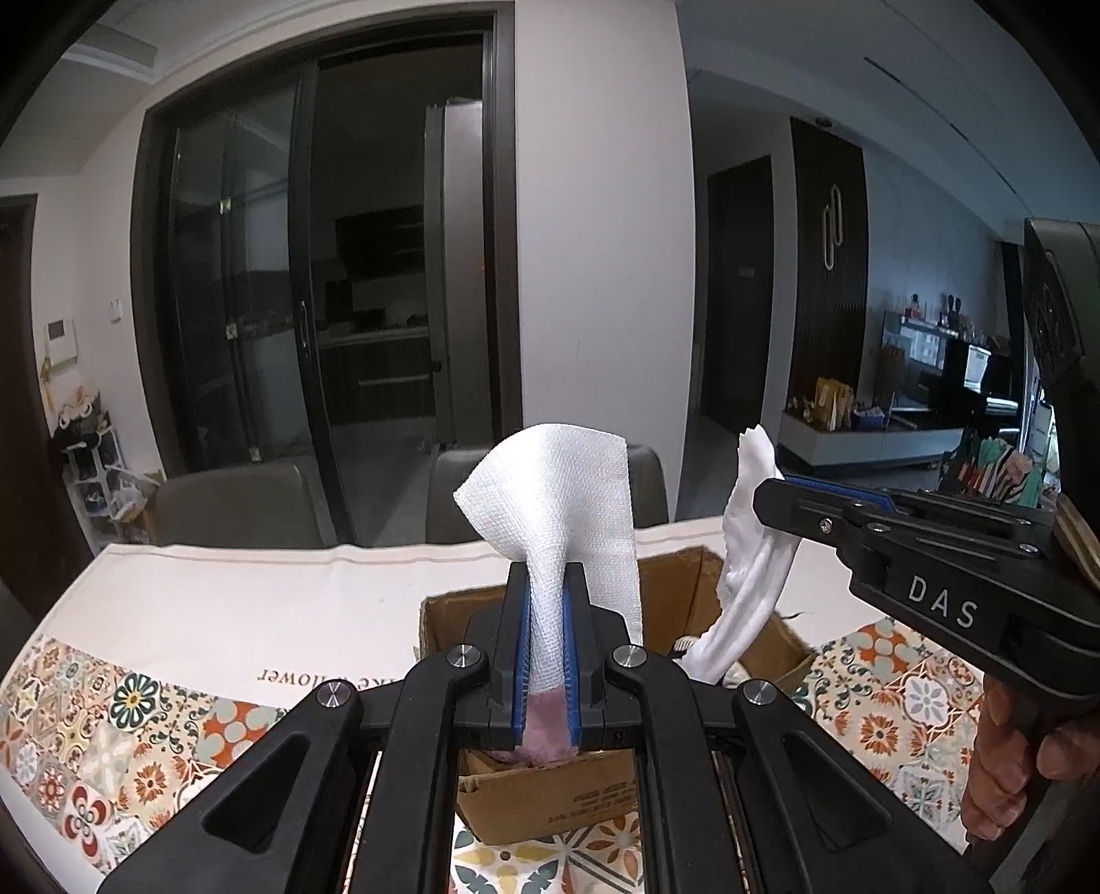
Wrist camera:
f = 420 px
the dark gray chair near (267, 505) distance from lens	583 millimetres
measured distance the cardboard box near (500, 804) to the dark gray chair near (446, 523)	476 millimetres
